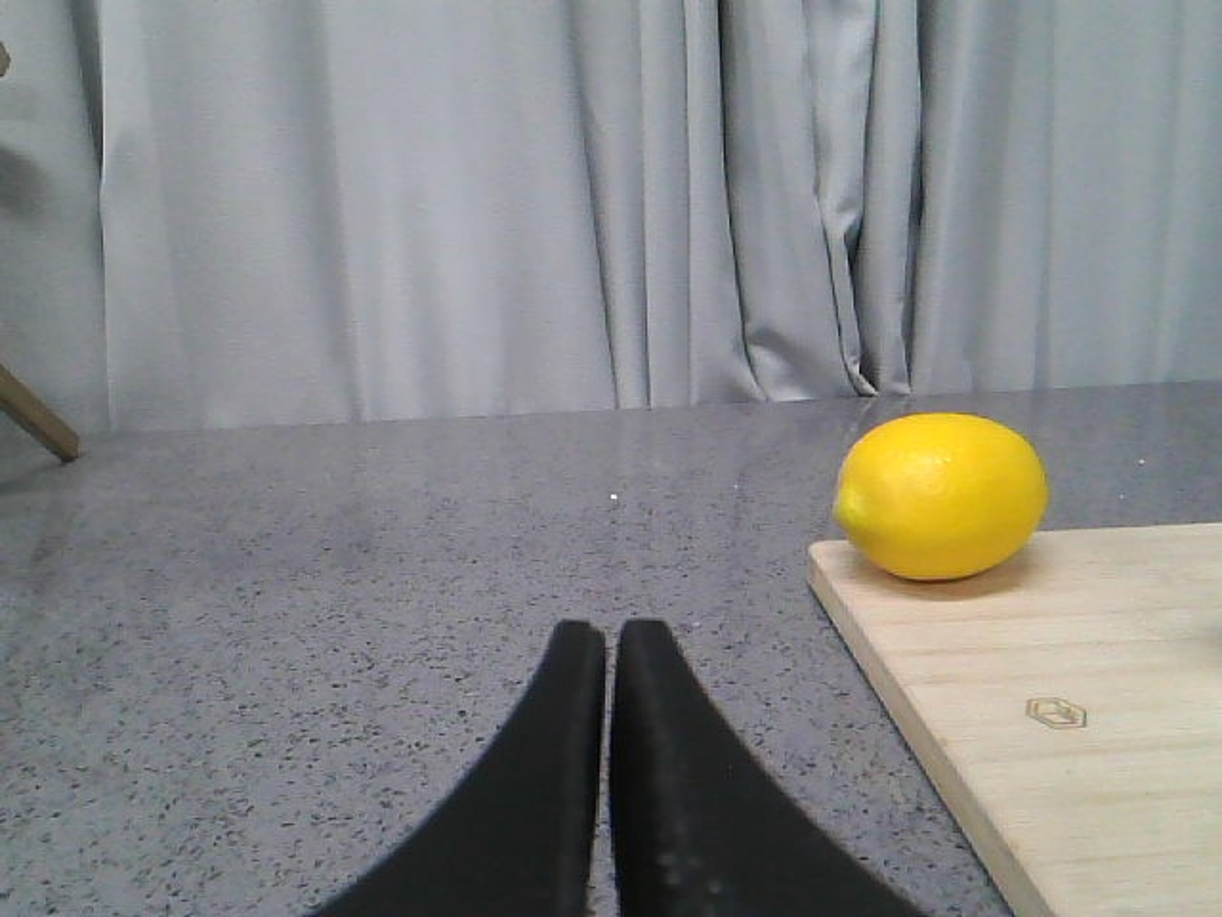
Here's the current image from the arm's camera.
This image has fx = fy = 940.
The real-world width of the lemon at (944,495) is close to 8 cm.
